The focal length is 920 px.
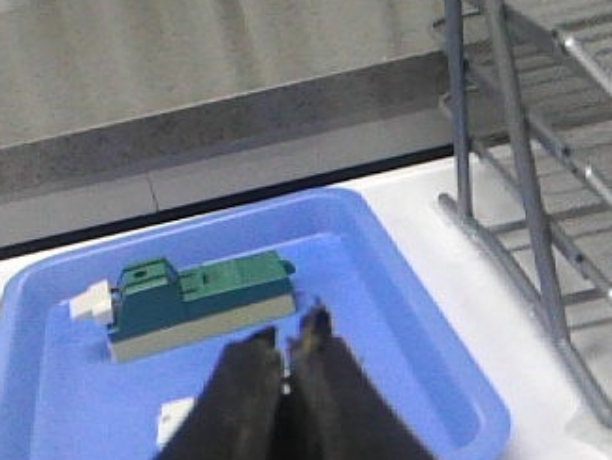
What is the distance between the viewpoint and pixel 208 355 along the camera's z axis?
563 millimetres

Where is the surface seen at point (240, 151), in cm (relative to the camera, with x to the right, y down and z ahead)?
(-5.4, -6.3, 74.5)

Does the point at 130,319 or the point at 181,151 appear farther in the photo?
the point at 181,151

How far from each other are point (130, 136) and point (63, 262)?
123mm

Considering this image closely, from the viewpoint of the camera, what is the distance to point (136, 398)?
1.766 ft

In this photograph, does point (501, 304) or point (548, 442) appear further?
point (501, 304)

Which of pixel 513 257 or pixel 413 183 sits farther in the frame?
pixel 413 183

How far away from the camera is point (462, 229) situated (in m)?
0.642

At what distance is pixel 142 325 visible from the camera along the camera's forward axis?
56.8 cm

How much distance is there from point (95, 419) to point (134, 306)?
0.071 metres

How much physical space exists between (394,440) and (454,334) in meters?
0.406

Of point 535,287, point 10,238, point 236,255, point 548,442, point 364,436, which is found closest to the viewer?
point 364,436

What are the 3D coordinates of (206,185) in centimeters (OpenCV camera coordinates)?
(-8.2, -3.6, 75.6)

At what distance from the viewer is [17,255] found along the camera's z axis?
76.2 centimetres

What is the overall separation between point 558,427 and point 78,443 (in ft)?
0.832

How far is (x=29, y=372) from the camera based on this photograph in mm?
570

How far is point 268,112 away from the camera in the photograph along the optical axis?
2.398 feet

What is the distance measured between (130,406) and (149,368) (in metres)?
0.034

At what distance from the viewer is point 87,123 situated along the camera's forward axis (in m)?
0.729

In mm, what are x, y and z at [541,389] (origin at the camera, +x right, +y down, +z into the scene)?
(122, 82, 489)

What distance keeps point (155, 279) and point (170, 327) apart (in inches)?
1.21

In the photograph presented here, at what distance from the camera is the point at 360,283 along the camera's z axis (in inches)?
23.89

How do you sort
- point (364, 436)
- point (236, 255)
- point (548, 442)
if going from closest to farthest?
point (364, 436) < point (548, 442) < point (236, 255)
